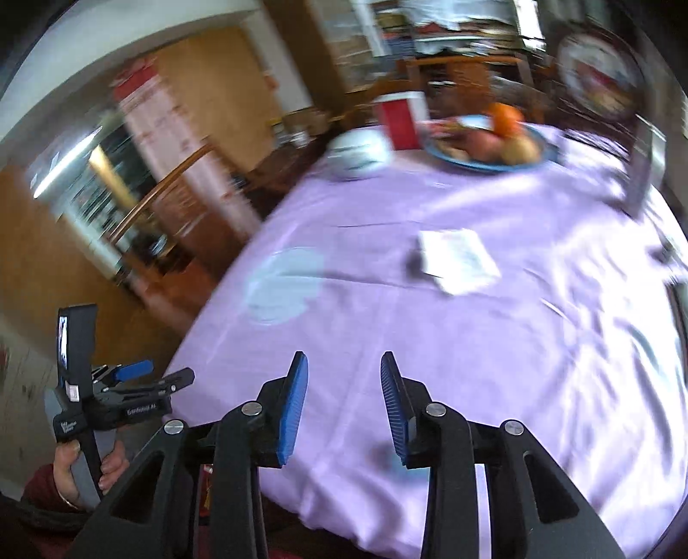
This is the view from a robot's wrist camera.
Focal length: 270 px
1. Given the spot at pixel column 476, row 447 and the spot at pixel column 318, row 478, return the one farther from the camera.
That's the spot at pixel column 318, row 478.
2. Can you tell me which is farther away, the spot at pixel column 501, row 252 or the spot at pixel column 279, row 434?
Probably the spot at pixel column 501, row 252.
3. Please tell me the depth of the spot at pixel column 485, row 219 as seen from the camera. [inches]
14.2 inches or so.
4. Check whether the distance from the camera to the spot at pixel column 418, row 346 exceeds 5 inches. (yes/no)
Yes.
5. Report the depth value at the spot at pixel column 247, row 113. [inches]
The camera is 70.1 inches from the spot at pixel column 247, row 113.
